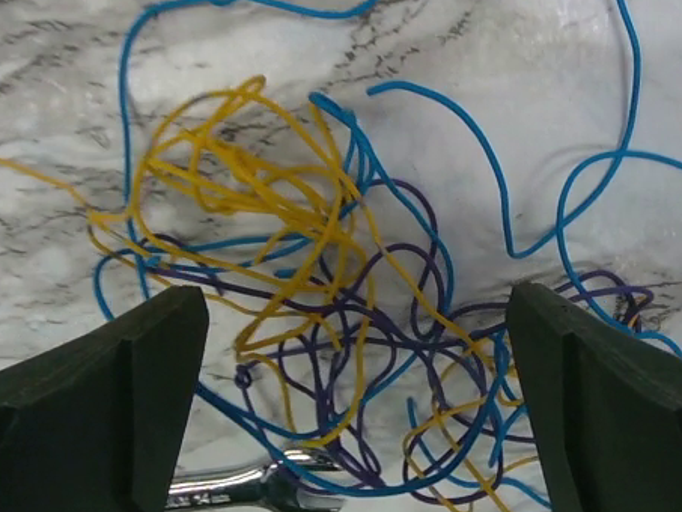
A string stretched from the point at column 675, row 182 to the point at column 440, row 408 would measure 4.1 in.
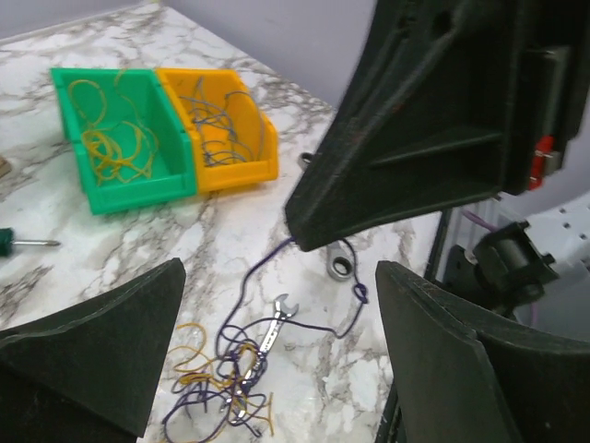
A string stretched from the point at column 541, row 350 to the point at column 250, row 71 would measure 29.0 in.
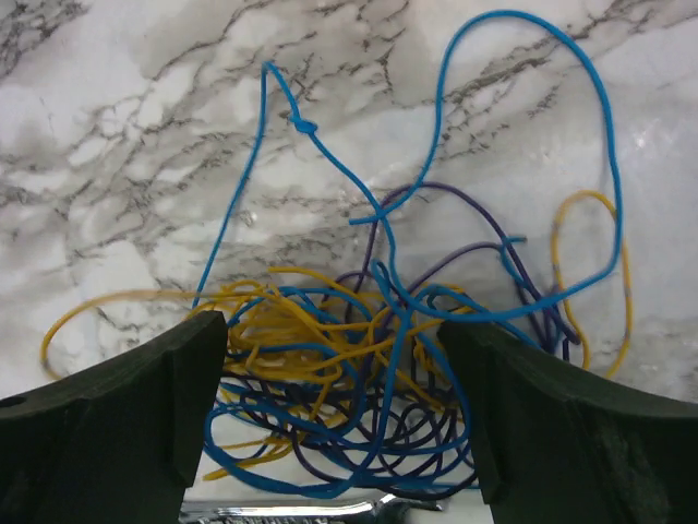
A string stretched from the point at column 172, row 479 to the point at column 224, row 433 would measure 3.5 in.
